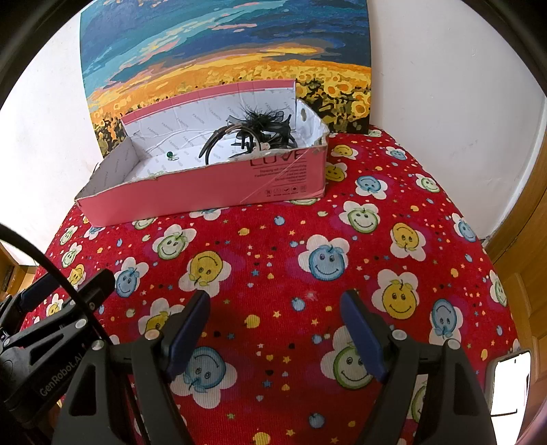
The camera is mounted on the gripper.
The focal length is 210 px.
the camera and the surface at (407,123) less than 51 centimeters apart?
yes
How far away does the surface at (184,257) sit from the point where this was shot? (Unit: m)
0.153 meters
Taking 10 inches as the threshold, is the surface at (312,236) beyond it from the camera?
no
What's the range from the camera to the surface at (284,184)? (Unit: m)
0.171 meters
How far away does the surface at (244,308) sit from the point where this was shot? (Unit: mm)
125 millimeters
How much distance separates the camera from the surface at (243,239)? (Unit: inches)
6.3 inches
